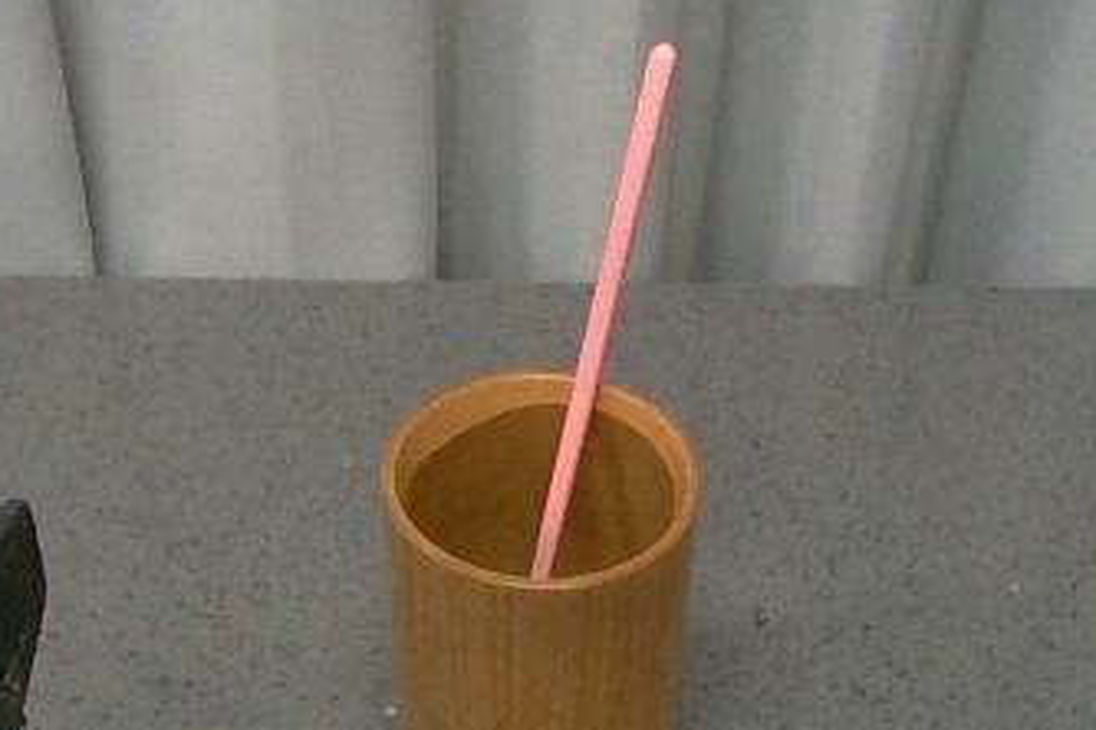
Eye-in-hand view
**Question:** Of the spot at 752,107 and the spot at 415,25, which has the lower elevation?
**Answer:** The spot at 752,107

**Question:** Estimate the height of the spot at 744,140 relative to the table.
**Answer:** About 56 millimeters

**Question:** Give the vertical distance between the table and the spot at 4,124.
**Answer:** About 85 millimeters

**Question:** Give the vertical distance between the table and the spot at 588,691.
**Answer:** About 91 millimeters

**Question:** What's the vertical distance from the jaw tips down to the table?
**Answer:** About 283 millimeters

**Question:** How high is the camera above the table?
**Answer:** About 354 millimeters

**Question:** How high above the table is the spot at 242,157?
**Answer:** About 66 millimeters

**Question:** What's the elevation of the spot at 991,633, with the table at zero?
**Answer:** About 0 millimeters

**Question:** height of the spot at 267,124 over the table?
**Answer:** About 87 millimeters

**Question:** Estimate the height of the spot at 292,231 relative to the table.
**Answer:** About 29 millimeters

